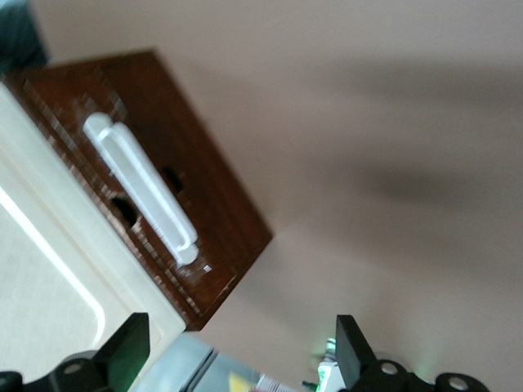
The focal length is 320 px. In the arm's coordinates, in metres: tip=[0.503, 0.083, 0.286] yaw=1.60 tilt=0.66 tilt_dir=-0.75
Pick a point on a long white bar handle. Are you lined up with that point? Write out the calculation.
Long white bar handle: at (144, 189)
Where the gripper would land if lowered vertically: (369, 117)
Offset right in the picture: about -0.215 m
Offset up in the picture: about -0.070 m
Picture right, in the arm's axes = (cos(yaw), sin(yaw)) = (cos(1.60), sin(1.60)) = (-0.029, 1.000)
Picture up, in the arm's axes = (-sin(yaw), cos(yaw)) = (-1.000, -0.029)
Move = offset right * picture right + offset up * picture up = -0.215 * (-0.029, 1.000) + (-0.070) * (-1.000, -0.029) = (0.076, -0.213) m
Target = tip + move = (0.503, 0.083) + (0.076, -0.213) = (0.579, -0.130) m
Distance to move = sqrt(0.076^2 + (-0.213)^2) = 0.226 m
Lined up (within 0.02 m)? 0.226 >= 0.02, so no
